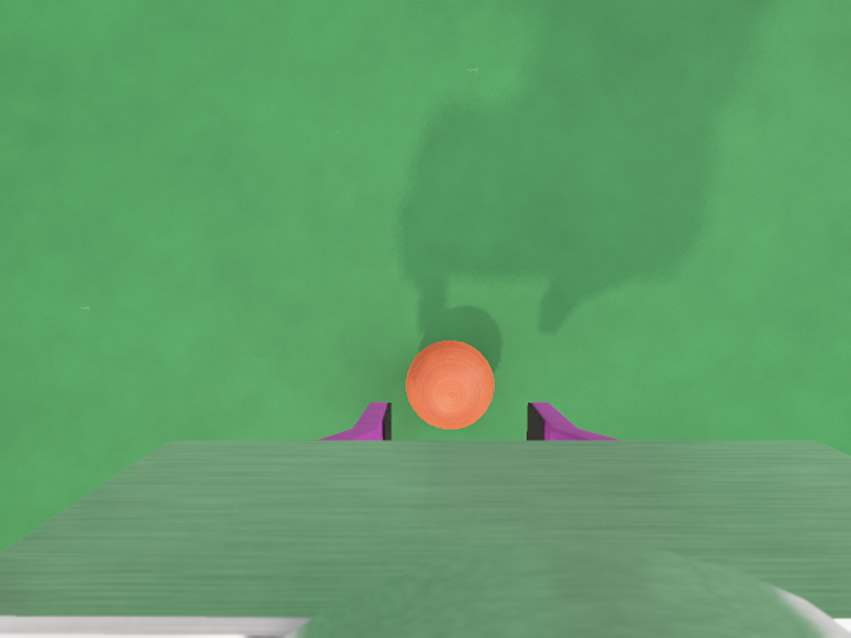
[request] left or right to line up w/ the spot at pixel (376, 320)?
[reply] In this image, the spot at pixel (376, 320) sits on the gripper's left.
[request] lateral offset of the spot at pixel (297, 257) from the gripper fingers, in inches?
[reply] Measured sideways from the fingers, the position of the spot at pixel (297, 257) is 2.7in to the left.
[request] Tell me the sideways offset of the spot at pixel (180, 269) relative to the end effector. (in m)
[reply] Relative to the jaws, the side-to-side position of the spot at pixel (180, 269) is 0.123m to the left.
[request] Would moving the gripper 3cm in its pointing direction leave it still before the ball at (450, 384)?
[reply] no
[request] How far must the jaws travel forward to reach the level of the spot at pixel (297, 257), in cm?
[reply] For the fingertips to be even with the spot at pixel (297, 257), the arm must advance 5.6cm.
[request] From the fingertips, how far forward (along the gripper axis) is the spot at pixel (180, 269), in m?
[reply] Along the tool axis, the spot at pixel (180, 269) sits beyond the tool tip by 0.057m.
